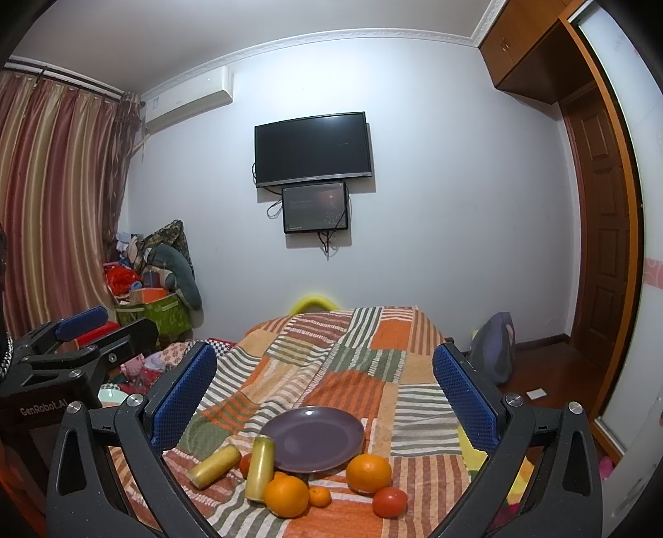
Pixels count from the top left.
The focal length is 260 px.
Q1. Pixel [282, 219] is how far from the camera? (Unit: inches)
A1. 59.6 inches

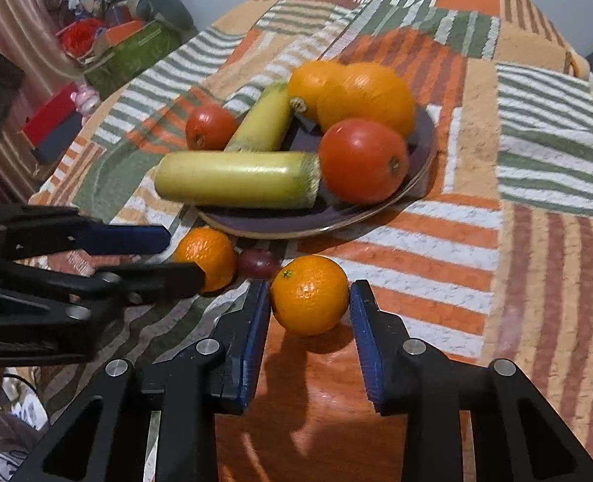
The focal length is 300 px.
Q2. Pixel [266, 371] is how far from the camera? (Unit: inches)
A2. 5.2 inches

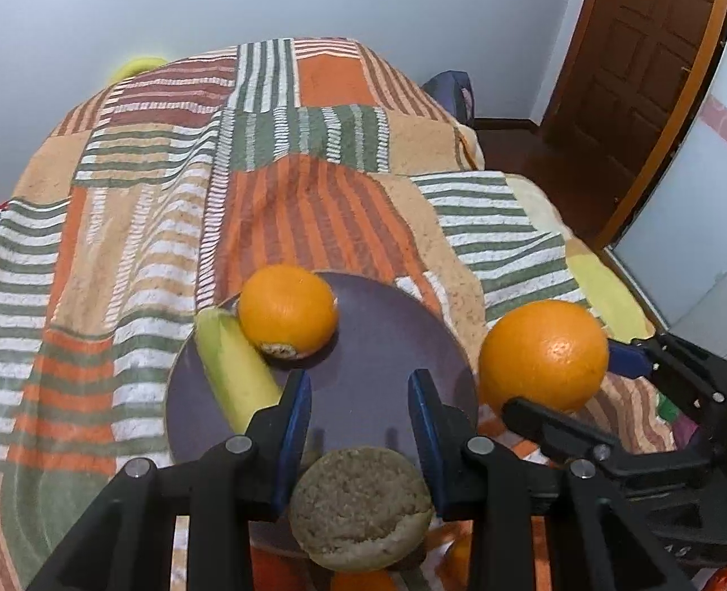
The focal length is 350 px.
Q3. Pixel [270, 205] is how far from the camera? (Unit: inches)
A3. 11.9 inches

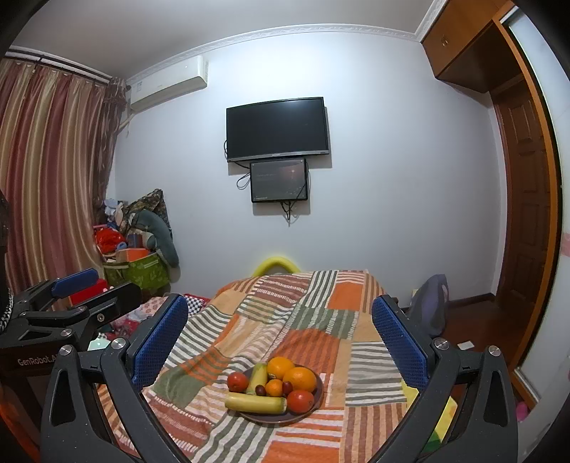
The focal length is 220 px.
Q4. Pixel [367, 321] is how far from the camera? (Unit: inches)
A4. 24.4 inches

